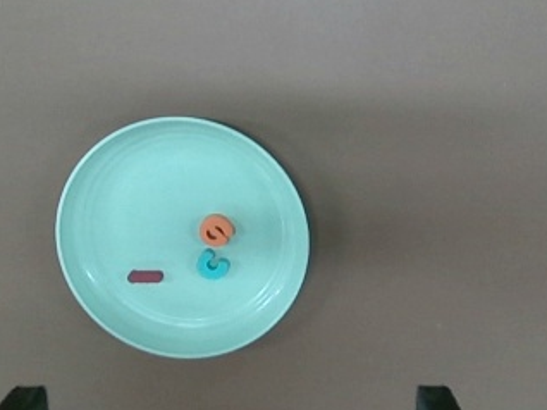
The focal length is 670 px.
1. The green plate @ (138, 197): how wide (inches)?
around 7.7 inches
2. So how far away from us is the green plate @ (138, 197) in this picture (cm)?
around 53.0 centimetres
